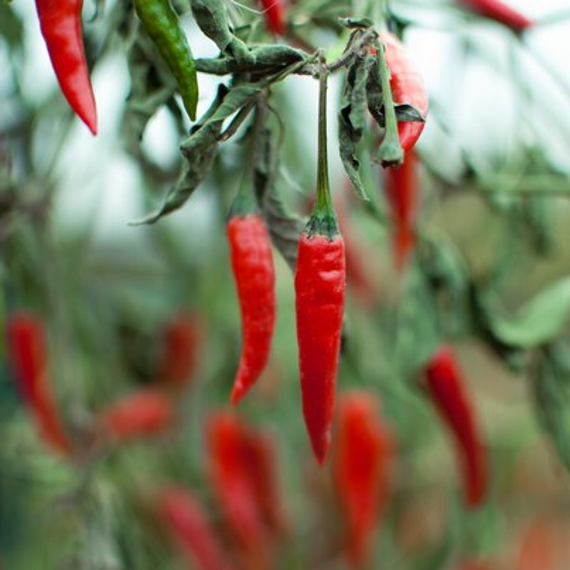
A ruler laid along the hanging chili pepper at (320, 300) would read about 8.6 centimeters.
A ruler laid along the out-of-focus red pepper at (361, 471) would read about 6.0 centimeters.
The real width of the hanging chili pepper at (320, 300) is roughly 1.1 centimeters.
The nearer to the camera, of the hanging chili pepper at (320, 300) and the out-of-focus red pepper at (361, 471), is the hanging chili pepper.
